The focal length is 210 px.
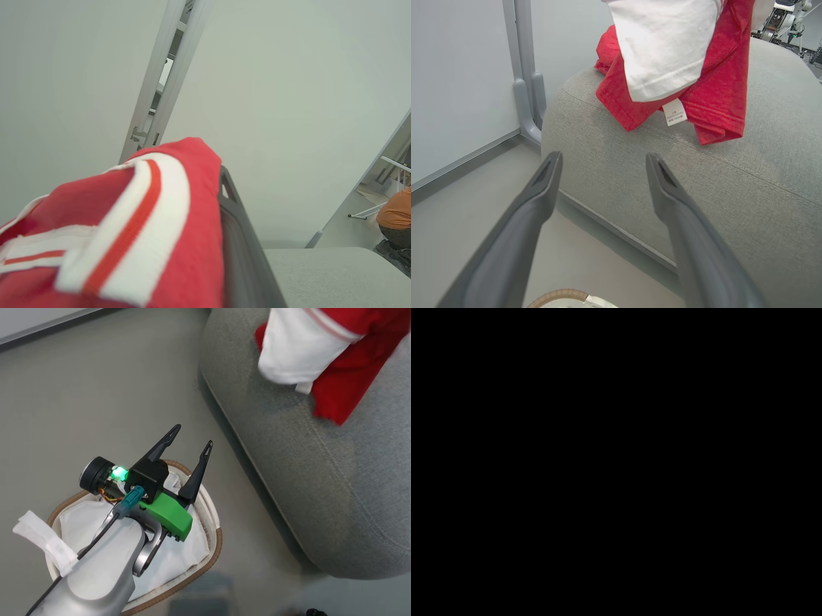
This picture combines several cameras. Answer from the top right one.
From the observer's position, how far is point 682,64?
23.2cm

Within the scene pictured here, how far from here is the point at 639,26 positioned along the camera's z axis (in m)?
0.232

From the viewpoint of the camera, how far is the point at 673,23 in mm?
221

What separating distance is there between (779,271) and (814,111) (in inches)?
11.27

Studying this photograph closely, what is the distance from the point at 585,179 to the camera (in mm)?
399

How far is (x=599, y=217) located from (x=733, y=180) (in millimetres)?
259

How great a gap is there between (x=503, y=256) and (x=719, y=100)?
294 mm

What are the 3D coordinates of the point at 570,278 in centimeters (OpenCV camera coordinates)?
(-10.1, 27.5, 43.7)

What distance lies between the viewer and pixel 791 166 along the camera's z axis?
10.93 inches

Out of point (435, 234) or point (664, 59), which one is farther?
point (435, 234)

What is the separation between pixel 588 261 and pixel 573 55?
67.2cm

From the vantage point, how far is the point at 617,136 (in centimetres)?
33.9

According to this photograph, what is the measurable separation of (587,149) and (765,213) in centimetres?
27.2

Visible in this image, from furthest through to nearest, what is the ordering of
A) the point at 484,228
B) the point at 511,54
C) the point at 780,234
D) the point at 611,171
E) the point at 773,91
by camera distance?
the point at 511,54, the point at 484,228, the point at 773,91, the point at 611,171, the point at 780,234

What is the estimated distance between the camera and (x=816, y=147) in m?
0.300

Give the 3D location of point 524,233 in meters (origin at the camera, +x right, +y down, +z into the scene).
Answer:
(-0.032, 0.028, 0.069)

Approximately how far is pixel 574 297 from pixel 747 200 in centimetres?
28.1

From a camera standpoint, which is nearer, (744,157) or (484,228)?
(744,157)

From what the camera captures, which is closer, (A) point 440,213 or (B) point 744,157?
(B) point 744,157

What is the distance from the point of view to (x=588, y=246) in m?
0.501

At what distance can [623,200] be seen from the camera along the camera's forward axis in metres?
0.371

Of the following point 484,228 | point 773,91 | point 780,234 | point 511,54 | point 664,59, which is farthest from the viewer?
point 511,54

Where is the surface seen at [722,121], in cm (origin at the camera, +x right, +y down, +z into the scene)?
(13.5, -4.1, 27.5)
